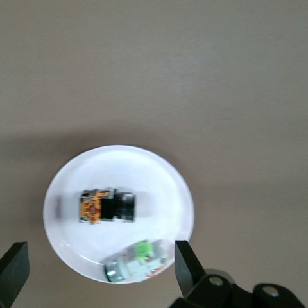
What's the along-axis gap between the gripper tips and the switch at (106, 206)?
12.5cm
